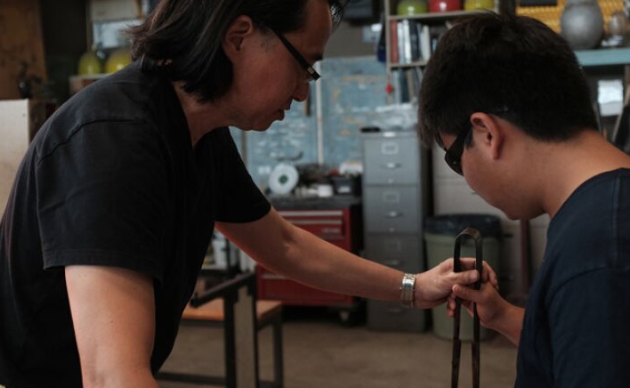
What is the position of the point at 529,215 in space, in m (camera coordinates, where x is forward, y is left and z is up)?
(1.05, -0.29, -0.03)

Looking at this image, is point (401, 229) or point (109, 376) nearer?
point (109, 376)

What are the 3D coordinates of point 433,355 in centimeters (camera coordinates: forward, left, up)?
(473, -74, -100)

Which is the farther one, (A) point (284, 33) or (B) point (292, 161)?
(B) point (292, 161)

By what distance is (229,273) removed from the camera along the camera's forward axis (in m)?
5.98

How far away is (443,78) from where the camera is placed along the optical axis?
1.05 m

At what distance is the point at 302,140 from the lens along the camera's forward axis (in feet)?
21.4

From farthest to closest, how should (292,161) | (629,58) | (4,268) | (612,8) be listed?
(292,161) > (612,8) > (629,58) > (4,268)

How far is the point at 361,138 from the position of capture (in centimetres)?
553

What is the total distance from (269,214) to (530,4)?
4238 mm

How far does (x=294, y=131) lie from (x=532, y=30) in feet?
18.2

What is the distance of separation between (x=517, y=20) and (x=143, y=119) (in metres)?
0.54

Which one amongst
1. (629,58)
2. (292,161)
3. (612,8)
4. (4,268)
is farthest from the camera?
(292,161)

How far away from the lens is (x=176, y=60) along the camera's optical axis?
4.04ft

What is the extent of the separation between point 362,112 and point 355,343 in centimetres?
209

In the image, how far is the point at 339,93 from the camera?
6.39 metres

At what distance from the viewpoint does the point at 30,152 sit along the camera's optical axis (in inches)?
45.0

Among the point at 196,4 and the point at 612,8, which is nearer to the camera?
the point at 196,4

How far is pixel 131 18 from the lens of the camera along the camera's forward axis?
7150 millimetres

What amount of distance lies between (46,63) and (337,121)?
106 inches

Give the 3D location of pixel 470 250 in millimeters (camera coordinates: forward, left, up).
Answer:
(4650, -946, -344)

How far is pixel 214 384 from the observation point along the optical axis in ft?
12.6

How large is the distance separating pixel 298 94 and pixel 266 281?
4.44m
